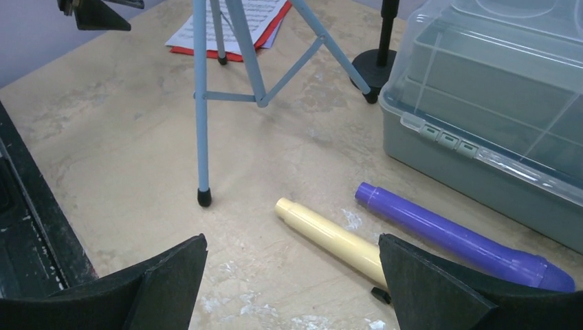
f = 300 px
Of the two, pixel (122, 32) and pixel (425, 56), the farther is pixel (122, 32).
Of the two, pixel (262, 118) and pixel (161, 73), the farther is pixel (161, 73).
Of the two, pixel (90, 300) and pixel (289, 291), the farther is pixel (289, 291).
